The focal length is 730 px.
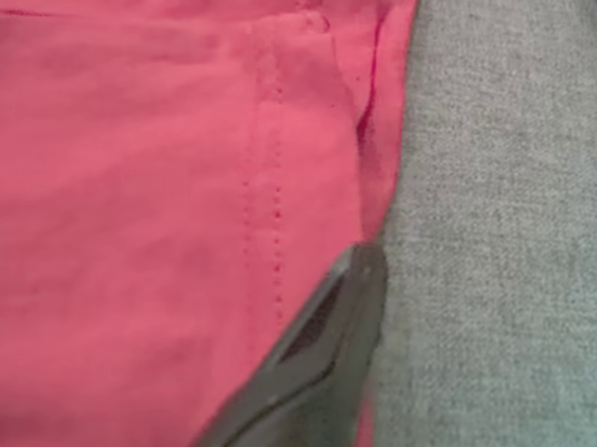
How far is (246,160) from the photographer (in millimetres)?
124

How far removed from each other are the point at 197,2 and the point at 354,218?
0.218 feet

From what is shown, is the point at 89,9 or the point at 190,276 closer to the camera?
the point at 190,276

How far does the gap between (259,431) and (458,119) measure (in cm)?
8.7

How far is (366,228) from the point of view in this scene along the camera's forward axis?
0.128 meters

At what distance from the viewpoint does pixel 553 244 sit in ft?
0.421

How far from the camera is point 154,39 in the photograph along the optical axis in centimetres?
14.2

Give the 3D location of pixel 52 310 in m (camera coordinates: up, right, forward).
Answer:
(-0.012, -0.032, 0.112)

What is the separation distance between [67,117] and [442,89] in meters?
0.068

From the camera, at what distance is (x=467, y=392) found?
11.4 cm

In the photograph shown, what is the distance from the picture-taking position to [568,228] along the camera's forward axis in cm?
13.1

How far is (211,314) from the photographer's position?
0.111m

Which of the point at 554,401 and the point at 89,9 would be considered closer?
the point at 554,401

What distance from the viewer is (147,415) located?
102 mm

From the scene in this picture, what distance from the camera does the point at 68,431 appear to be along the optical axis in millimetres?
101

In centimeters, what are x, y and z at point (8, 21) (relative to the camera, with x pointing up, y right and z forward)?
(3.5, -4.8, 14.3)

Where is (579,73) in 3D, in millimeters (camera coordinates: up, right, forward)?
(34, 62, 156)

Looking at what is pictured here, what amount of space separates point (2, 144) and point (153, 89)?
24 millimetres

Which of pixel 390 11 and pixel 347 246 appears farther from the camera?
pixel 390 11

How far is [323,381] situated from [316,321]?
1.0 cm
